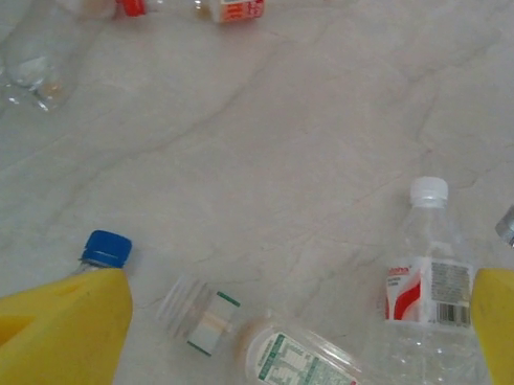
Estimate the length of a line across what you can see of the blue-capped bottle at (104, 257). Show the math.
True span ≈ 2.9 cm
Endpoints: (84, 249), (122, 265)
Span in the image = √((122 - 84)² + (265 - 249)²) = 41 px
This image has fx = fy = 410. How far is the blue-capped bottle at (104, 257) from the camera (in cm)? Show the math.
Distance = focal length × true span / span in the image = 410 × 2.9 / 41 = 29.0 cm
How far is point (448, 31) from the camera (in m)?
0.485
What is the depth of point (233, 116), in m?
0.388
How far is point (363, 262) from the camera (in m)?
0.359
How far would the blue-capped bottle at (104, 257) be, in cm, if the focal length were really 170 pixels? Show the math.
Distance = focal length × true span / span in the image = 170 × 2.9 / 41 = 12.0 cm
